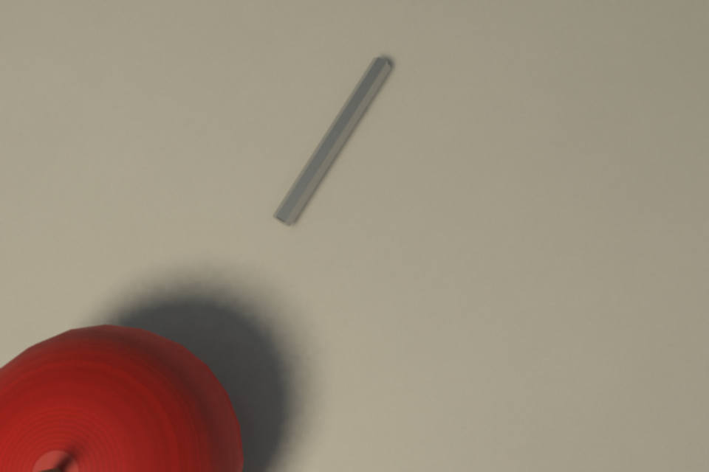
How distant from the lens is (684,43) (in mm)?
228

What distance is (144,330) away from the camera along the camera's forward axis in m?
0.181

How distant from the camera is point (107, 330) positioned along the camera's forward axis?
0.175m

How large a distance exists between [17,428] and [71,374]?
1.4cm

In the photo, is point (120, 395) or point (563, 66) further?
point (563, 66)

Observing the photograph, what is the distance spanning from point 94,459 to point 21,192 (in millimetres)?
99

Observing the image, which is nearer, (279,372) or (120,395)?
(120,395)

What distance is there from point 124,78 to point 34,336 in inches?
3.01

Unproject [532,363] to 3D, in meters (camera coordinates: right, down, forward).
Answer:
(0.047, 0.034, 0.211)

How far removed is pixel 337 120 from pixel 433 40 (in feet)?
0.124

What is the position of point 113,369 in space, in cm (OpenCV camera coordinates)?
(-4.9, 2.7, 16.3)

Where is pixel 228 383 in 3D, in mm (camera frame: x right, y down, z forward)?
(-33, 39, 211)

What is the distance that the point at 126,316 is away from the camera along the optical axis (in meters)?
0.215

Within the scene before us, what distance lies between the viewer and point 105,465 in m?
0.153

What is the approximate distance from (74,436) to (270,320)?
2.75 inches

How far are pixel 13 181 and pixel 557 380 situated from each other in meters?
0.159

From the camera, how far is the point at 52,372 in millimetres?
161

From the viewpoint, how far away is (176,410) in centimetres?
16.3

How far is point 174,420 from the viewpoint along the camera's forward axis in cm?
16.1

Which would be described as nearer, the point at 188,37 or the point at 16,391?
the point at 16,391

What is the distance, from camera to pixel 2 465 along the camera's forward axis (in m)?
0.153
